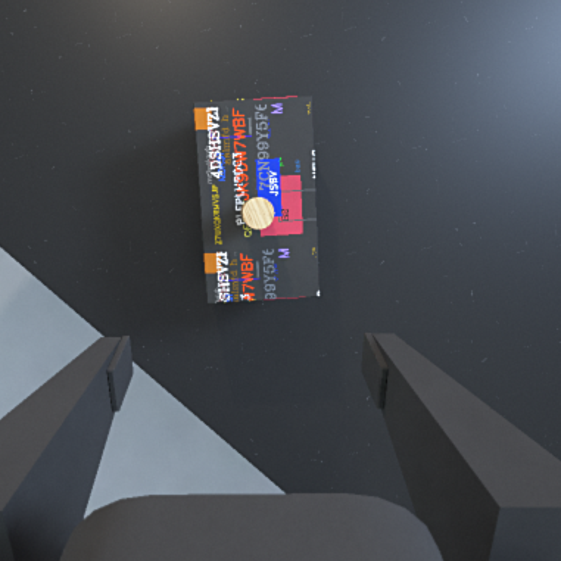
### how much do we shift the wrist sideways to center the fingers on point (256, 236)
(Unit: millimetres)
right by 11 millimetres

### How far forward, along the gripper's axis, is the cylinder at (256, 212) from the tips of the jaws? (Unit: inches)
9.4 inches

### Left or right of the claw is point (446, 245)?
right

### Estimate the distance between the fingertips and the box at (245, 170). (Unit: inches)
11.6 inches

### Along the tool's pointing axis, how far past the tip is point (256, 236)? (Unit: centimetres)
28.1 centimetres

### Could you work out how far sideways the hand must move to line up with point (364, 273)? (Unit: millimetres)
right by 130 millimetres

